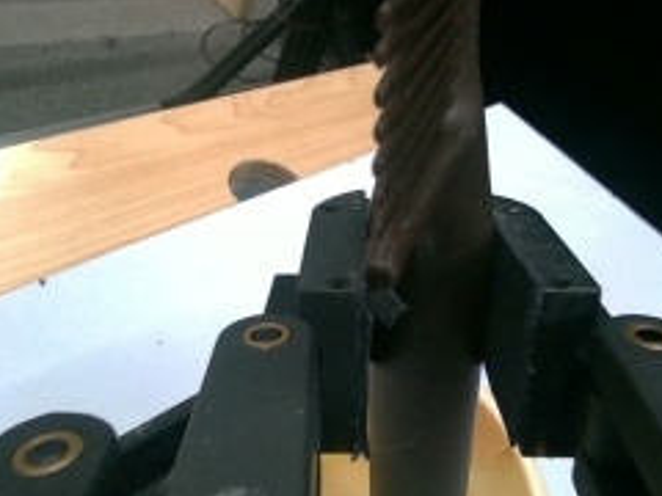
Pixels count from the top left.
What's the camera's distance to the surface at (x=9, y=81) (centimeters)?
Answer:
132 cm
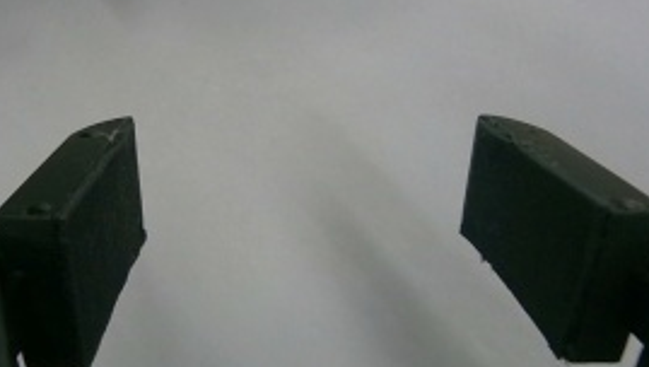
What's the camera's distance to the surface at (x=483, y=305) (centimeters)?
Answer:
15 cm
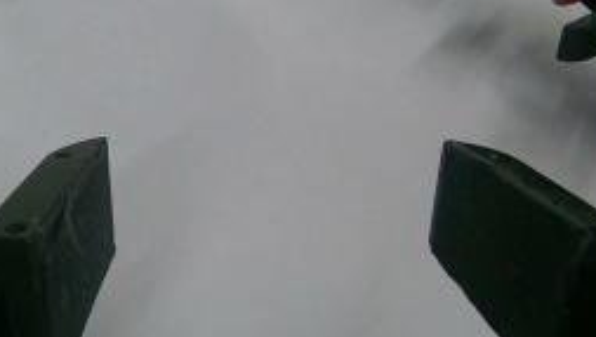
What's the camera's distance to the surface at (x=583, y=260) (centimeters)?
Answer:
8 cm
